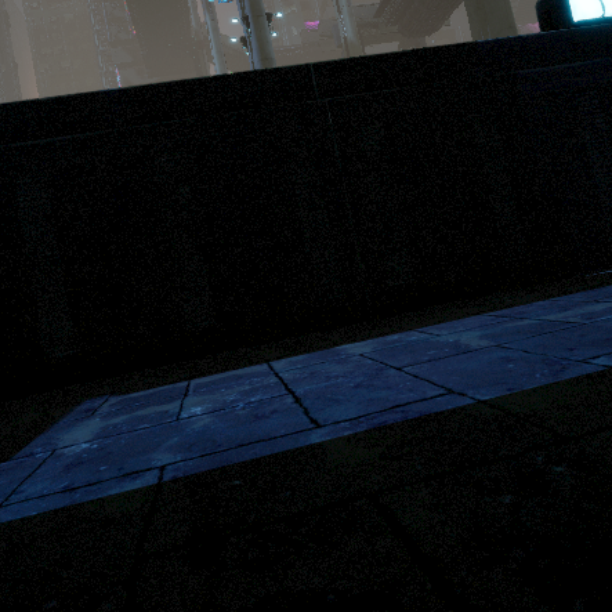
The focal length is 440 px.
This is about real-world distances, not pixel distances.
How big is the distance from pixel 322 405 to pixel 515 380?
572 millimetres

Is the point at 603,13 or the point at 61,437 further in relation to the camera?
the point at 603,13

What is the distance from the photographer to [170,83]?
301 centimetres

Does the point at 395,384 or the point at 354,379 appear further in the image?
the point at 354,379

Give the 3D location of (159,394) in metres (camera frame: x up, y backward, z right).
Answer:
(-0.42, -2.11, -0.70)

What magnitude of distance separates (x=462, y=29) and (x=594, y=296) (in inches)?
2938

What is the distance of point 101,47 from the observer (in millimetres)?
57109

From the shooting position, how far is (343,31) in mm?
33763

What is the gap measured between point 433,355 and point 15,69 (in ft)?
261

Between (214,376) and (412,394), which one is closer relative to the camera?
(412,394)

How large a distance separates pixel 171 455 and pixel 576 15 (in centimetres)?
452

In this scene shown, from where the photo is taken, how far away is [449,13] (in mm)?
29014

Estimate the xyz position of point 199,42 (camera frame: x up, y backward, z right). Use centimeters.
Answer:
(2888, -4510, -1171)

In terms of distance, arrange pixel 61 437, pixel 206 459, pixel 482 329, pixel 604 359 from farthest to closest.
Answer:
pixel 482 329, pixel 61 437, pixel 604 359, pixel 206 459

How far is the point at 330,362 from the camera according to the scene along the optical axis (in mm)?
2100

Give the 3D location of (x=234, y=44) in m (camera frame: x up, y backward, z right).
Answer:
(30.32, -48.20, -8.41)

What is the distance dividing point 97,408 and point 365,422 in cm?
141

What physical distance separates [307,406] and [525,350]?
0.83 m

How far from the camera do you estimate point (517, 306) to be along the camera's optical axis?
2.72 metres

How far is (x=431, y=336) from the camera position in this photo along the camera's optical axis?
89.6 inches

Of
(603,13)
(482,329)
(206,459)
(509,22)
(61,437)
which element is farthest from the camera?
(509,22)

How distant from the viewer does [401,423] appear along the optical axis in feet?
3.89

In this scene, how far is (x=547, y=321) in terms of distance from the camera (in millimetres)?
2120
